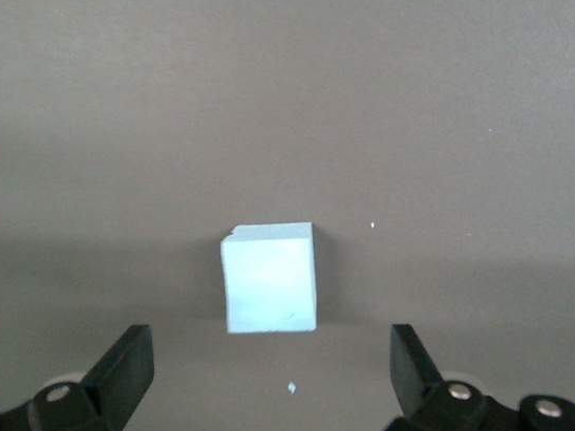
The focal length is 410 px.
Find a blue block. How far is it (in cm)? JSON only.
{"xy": [268, 259], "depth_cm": 25.8}
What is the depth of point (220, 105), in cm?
30.8
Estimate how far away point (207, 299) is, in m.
0.33
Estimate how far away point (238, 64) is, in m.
0.30
